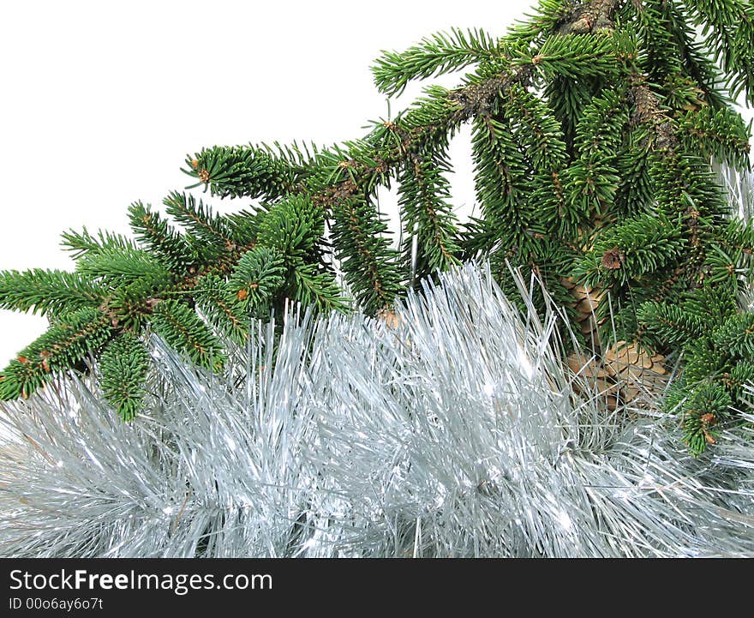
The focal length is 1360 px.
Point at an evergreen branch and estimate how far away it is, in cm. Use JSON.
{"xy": [427, 215], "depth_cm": 79.7}
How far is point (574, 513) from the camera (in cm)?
72.5
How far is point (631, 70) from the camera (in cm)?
79.6
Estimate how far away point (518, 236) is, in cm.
82.0
